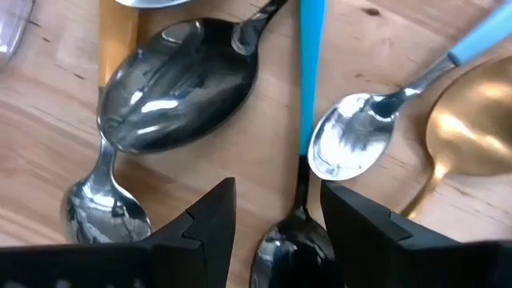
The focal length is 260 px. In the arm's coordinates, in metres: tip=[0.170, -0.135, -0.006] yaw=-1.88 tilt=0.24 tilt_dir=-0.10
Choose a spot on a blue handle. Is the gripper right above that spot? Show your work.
Blue handle: pixel (307, 120)
Spot straight below the gripper: (285, 182)
Offset right in the picture ≈ 0.009 m
Offset up in the picture ≈ 0.027 m
Picture right, in the arm's axes = (cos(yaw), sin(yaw)) = (cos(-1.88), sin(-1.88)) = (-0.304, -0.953)
Picture up, in the arm's axes = (-sin(yaw), cos(yaw)) = (0.953, -0.304)
Move = offset right × picture right + offset up × picture up = 0.009 × (-0.304, -0.953) + 0.027 × (0.953, -0.304) = (0.023, -0.017) m
New position = tip + move = (0.170, -0.135) + (0.023, -0.017) = (0.193, -0.152) m
Distance to move = √(0.023² + (-0.017)²) = 0.029 m
Lined up (within 0.02 m)? 0.029 ≥ 0.02, so no
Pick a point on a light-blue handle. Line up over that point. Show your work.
Light-blue handle: pixel (483, 38)
Spot straight below the gripper: (285, 182)
Offset right in the picture ≈ 0.076 m
Offset up in the picture ≈ 0.060 m
Picture right, in the arm's axes = (cos(yaw), sin(yaw)) = (cos(-1.88), sin(-1.88)) = (-0.304, -0.953)
Picture up, in the arm's axes = (-sin(yaw), cos(yaw)) = (0.953, -0.304)
Move = offset right × picture right + offset up × picture up = 0.076 × (-0.304, -0.953) + 0.060 × (0.953, -0.304) = (0.034, -0.091) m
New position = tip + move = (0.170, -0.135) + (0.034, -0.091) = (0.204, -0.226) m
Distance to move = √(0.034² + (-0.091)²) = 0.097 m
Lined up before the move (within 0.02 m)? 0.097 ≥ 0.02, so no
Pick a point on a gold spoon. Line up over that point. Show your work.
Gold spoon: pixel (472, 127)
Spot straight below the gripper: (285, 182)
Offset right in the picture ≈ 0.075 m
Offset up in the picture ≈ 0.025 m
Picture right, in the arm's axes = (cos(yaw), sin(yaw)) = (cos(-1.88), sin(-1.88)) = (-0.304, -0.953)
Picture up, in the arm's axes = (-sin(yaw), cos(yaw)) = (0.953, -0.304)
Move = offset right × picture right + offset up × picture up = 0.075 × (-0.304, -0.953) + 0.025 × (0.953, -0.304) = (0.001, -0.079) m
New position = tip + move = (0.170, -0.135) + (0.001, -0.079) = (0.171, -0.214) m
Distance to move = √(0.001² + (-0.079)²) = 0.079 m
Lined up before the move (within 0.02 m)? 0.079 ≥ 0.02, so no
